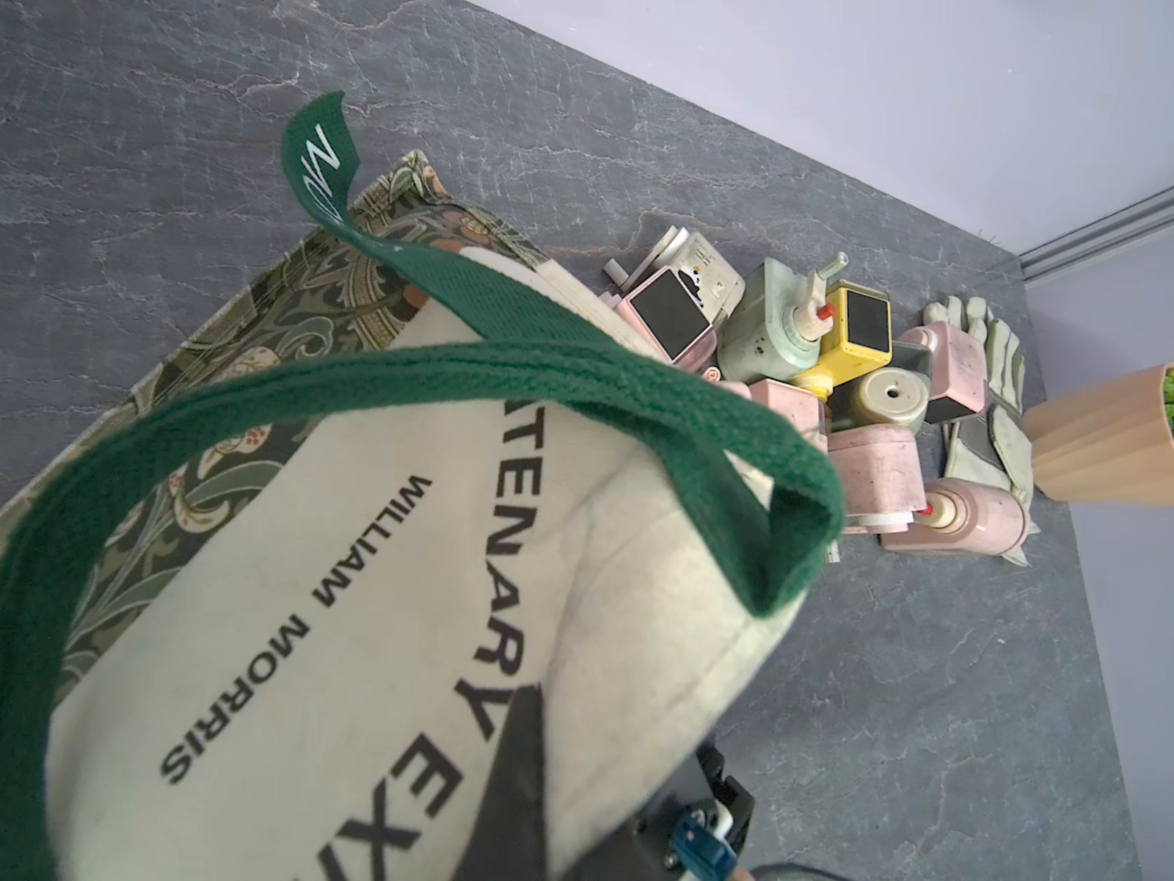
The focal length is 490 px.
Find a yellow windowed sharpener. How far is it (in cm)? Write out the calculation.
Position in the image: (858, 338)
Endpoints: (826, 335), (889, 361)
Apparent size = √((889 - 826)² + (361 - 335)²) = 68 px
Physical size ≈ 5.3 cm
Distance from the camera = focal length × physical size / apparent size = 490 × 5.3 / 68 = 38.2 cm
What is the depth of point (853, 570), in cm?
44.1
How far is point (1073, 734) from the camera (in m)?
0.52
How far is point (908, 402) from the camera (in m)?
0.38
